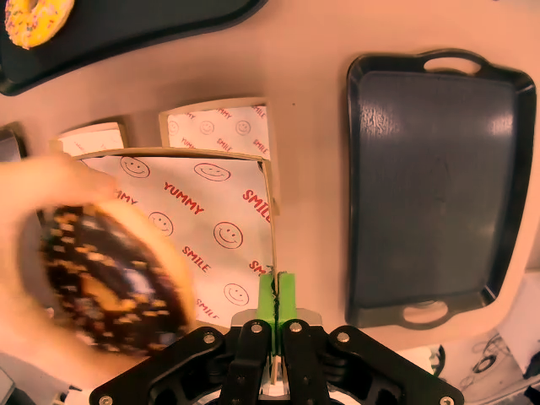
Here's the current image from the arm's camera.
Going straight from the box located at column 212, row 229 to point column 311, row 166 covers 253 millimetres.
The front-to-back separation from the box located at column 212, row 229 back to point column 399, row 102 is 191 millimetres.
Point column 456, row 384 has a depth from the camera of 1937 millimetres.
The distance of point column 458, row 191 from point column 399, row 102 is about 153 millimetres.
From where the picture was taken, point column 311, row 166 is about 375 millimetres away.
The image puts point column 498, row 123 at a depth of 330 millimetres.
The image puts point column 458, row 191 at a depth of 371 millimetres.
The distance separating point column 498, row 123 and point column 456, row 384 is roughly 2576 millimetres.
